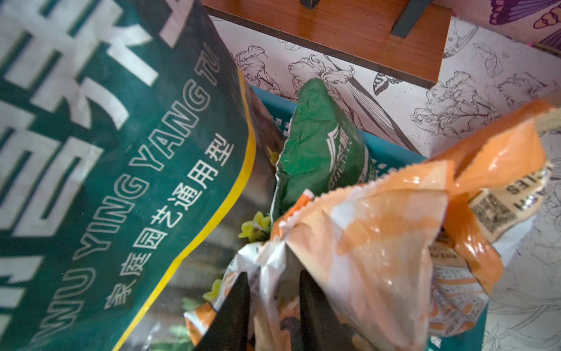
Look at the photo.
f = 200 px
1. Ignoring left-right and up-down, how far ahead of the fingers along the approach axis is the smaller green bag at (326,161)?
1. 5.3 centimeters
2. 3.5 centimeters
1. 5.3 centimeters
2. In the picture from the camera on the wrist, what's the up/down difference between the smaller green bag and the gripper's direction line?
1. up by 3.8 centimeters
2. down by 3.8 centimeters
1. up by 3.8 centimeters
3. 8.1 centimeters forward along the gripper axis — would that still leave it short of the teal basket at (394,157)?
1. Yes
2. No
1. Yes
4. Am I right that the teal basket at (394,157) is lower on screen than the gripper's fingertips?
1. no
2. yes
1. no
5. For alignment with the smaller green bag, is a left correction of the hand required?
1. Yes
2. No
2. No
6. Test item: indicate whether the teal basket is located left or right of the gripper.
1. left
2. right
2. right
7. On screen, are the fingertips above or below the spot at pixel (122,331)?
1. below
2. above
2. above
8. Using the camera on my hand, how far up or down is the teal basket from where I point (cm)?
up by 1.5 centimeters
